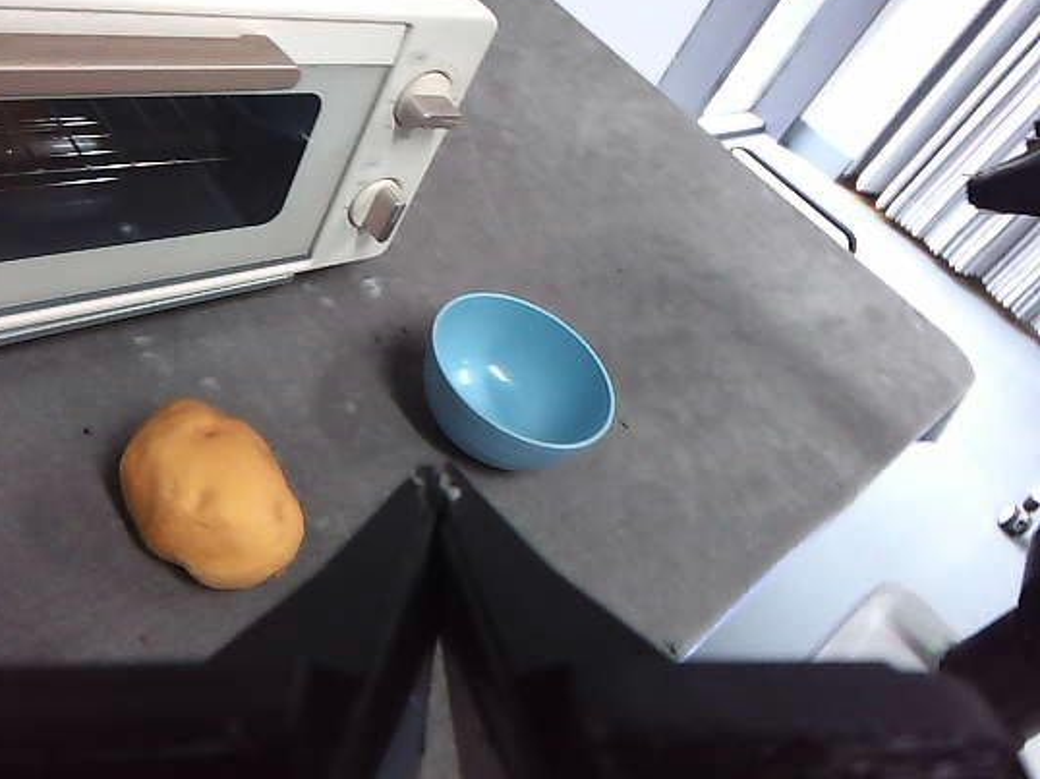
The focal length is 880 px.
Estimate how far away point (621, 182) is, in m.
0.863
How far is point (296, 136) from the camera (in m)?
0.450
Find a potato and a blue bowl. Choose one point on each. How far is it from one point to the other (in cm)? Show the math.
Potato: at (213, 503), depth ≈ 37.1 cm
Blue bowl: at (519, 387), depth ≈ 56.1 cm
Offset in the image plane ≈ 15.1 cm
Depth offset = 56.1 - 37.1 = 19.0 cm
Distance = √(offset in the image plane² + depth offset²) = √(15.1² + 19.0²) = 24.3 cm
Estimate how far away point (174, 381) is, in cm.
47.5
